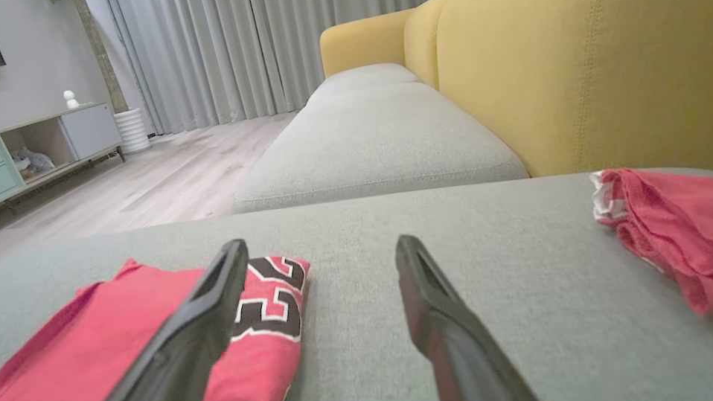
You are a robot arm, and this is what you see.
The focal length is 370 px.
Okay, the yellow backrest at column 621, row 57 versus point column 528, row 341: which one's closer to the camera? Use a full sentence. Of the two, the yellow backrest at column 621, row 57 and point column 528, row 341, the one nearest the camera is point column 528, row 341.
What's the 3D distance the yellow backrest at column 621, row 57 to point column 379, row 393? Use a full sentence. distance from the yellow backrest at column 621, row 57 to point column 379, row 393 is roughly 54.4 centimetres
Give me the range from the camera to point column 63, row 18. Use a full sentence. The estimated depth of point column 63, row 18 from the camera is 272.8 centimetres.
